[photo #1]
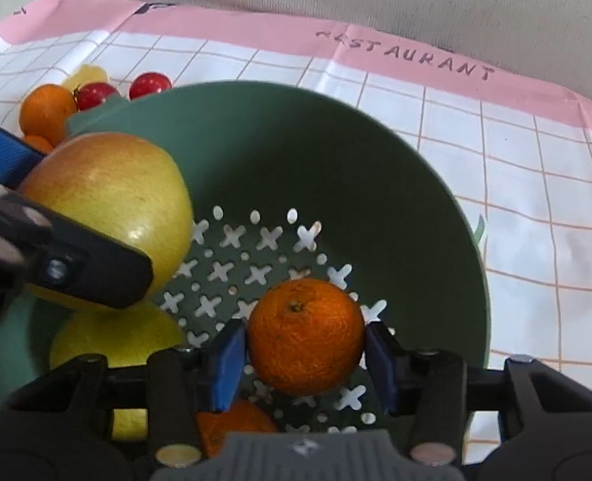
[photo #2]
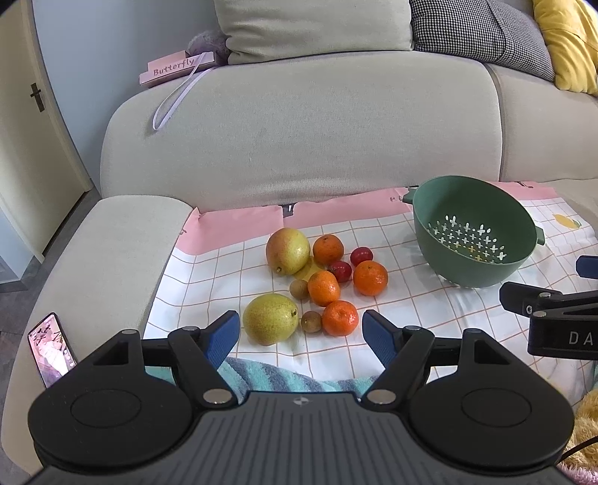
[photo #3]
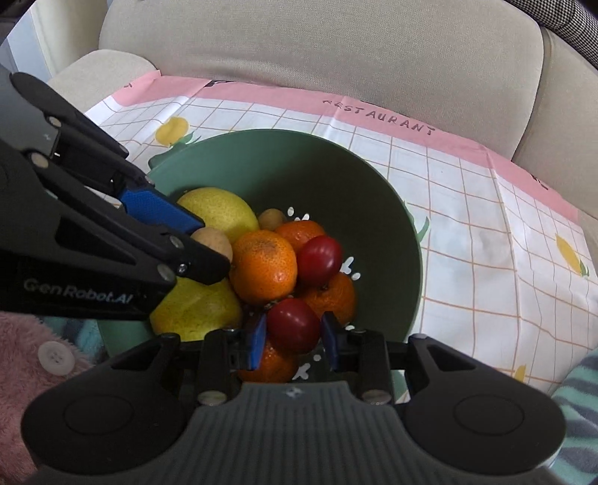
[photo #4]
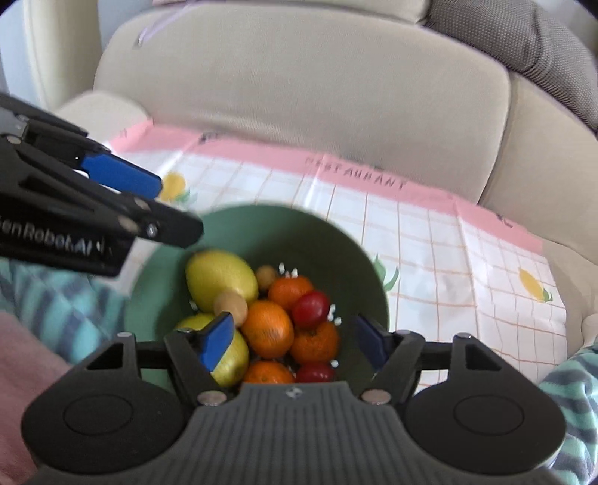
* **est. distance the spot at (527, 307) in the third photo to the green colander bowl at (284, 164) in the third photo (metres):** 0.263
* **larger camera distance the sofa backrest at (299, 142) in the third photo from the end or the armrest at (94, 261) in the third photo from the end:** sofa backrest
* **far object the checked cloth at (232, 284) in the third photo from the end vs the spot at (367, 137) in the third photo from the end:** spot at (367, 137) in the third photo from the end
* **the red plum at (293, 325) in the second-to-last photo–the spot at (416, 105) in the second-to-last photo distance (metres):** 0.417
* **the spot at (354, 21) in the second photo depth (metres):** 0.422
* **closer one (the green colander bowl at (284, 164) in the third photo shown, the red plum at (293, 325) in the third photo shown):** red plum
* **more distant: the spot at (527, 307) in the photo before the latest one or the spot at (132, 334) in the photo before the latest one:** spot at (527, 307) in the photo before the latest one
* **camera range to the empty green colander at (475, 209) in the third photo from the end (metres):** 0.405
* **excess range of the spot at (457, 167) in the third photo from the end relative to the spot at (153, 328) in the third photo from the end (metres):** 0.201
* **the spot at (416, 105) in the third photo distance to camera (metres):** 0.380
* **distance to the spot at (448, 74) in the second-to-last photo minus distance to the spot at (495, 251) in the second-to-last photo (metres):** 0.100
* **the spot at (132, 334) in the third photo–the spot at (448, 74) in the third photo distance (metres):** 0.512
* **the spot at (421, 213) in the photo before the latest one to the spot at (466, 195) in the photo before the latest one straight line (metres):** 0.079
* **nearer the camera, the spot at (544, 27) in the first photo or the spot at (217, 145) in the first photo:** spot at (217, 145) in the first photo
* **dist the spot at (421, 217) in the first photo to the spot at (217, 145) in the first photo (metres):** 0.105
